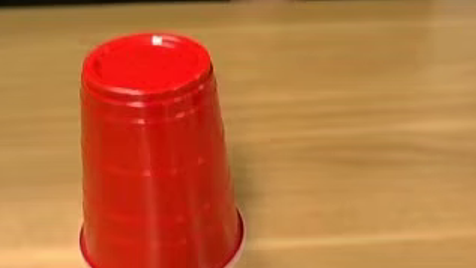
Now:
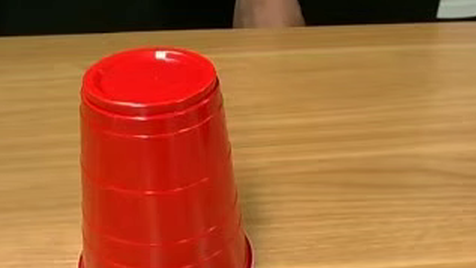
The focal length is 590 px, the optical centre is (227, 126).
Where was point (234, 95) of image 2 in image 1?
[231, 71]
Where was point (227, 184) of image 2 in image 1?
[220, 164]
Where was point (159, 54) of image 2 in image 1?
[156, 40]
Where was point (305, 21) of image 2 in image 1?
out of view
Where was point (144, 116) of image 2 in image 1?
[142, 102]
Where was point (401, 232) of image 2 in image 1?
[386, 208]
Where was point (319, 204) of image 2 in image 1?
[309, 180]
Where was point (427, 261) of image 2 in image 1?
[409, 236]
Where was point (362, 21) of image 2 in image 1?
out of view
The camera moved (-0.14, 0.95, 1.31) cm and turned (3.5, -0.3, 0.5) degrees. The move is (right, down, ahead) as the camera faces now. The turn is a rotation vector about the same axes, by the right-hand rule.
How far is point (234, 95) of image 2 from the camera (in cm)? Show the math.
Match in image 1: (231, 71)
Lens distortion: small
With the camera's turn undone = (231, 71) rotated by (-3.5, 0.3, -0.5) degrees = (234, 107)
Shift in y = 107 - 95 = 12 px
Pixels from centre = 107 - 126 = -19 px
Depth = (focal length × move down - pixels from centre × move ahead) / shift = (590 × 0.95 - (-19) × 1.31) / 12 = (560.5 - (-24.89)) / 12 = 585.39 / 12 = 48.8 cm
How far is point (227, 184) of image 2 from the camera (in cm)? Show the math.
Match in image 1: (220, 164)
Lens distortion: small
With the camera's turn undone = (220, 164) rotated by (-3.5, 0.3, -0.5) degrees = (224, 200)
Shift in y = 200 - 184 = 16 px
Pixels from centre = 200 - 126 = 74 px
Depth = (focal length × move down - pixels from centre × move ahead) / shift = (590 × 0.95 - 74 × 1.31) / 16 = (560.5 - 96.94) / 16 = 463.56 / 16 = 29.0 cm
